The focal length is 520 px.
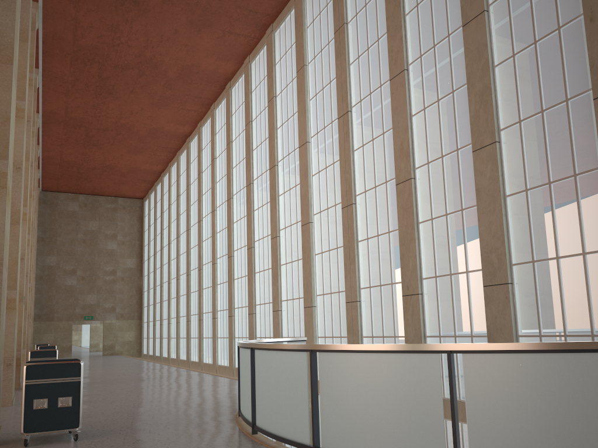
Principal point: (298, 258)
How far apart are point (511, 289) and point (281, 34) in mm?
18481

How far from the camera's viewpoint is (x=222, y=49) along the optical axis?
92.7 feet

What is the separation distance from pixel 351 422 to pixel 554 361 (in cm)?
288

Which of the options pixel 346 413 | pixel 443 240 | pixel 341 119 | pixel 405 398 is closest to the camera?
pixel 405 398

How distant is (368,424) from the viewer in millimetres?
7119

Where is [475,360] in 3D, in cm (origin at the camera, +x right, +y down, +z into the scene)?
(212, 124, 623)

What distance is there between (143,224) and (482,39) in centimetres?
4995

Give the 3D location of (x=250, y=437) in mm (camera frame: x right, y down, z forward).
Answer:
(-916, 3415, 9828)

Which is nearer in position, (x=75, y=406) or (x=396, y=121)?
(x=75, y=406)

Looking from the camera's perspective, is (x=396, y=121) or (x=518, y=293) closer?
(x=518, y=293)

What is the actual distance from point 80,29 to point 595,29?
24.0 m

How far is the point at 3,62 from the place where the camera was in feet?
35.2

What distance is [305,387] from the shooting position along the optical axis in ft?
26.9

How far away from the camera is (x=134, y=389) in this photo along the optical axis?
19.2m

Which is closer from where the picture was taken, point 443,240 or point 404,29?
point 443,240

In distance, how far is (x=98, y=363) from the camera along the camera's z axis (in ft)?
127

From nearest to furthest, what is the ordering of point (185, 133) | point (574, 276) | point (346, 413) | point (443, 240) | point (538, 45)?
point (346, 413)
point (574, 276)
point (538, 45)
point (443, 240)
point (185, 133)

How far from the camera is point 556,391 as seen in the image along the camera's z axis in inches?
227

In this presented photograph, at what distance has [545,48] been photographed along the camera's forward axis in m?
11.7

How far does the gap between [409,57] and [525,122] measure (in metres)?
5.41

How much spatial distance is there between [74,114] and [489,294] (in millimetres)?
32639

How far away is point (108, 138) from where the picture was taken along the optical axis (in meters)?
40.4

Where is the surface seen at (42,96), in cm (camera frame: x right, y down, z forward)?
(-1641, -1033, 3304)
